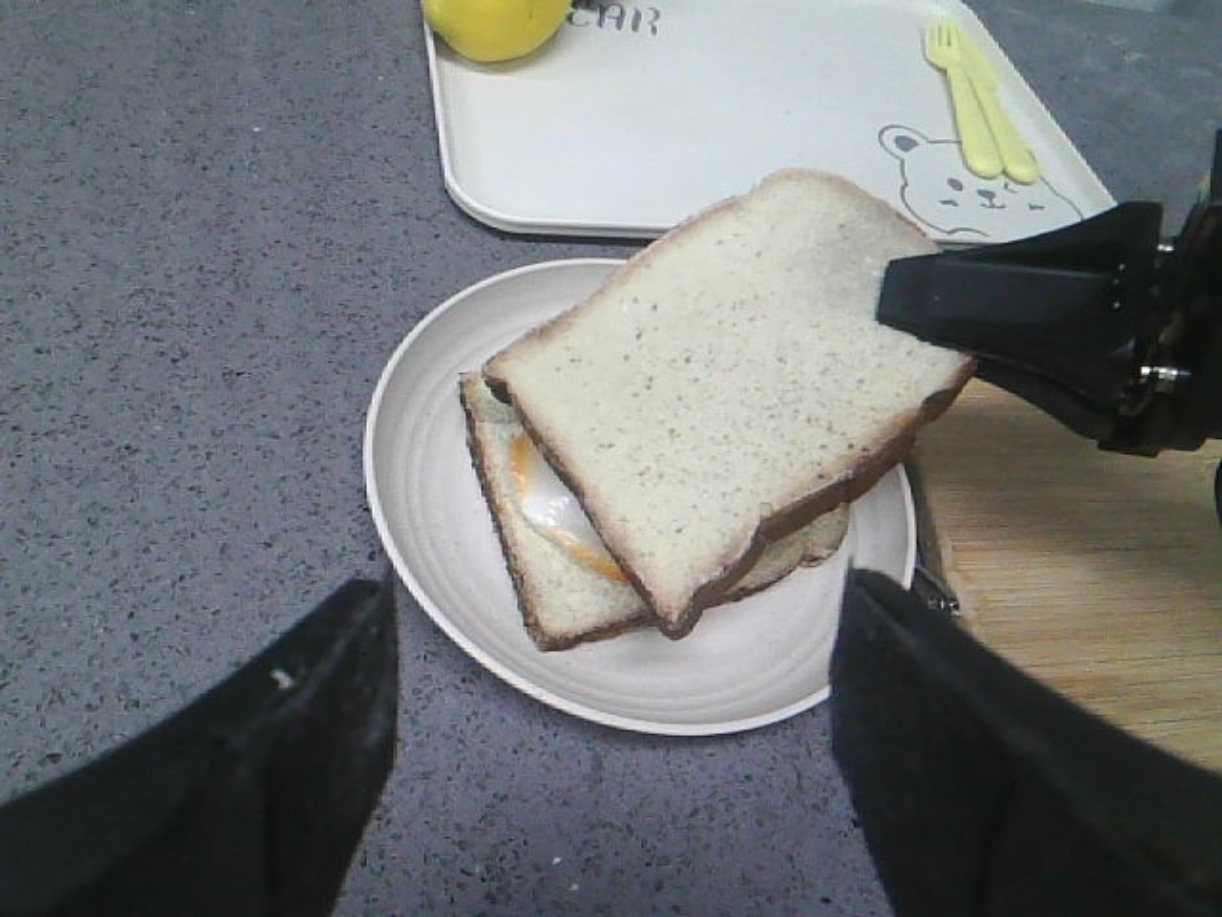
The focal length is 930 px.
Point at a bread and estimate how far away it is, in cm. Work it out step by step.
Location: (722, 396)
Endpoints: (658, 241), (843, 501)
Apparent span = √((843 − 658)² + (501 − 241)²) = 319 px
Real span ≈ 10.8 cm
Depth = focal length × real span ÷ apparent span = 930 × 10.8 ÷ 319 = 31.5 cm
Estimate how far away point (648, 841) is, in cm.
27.7
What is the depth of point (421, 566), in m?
0.297
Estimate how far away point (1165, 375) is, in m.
0.255
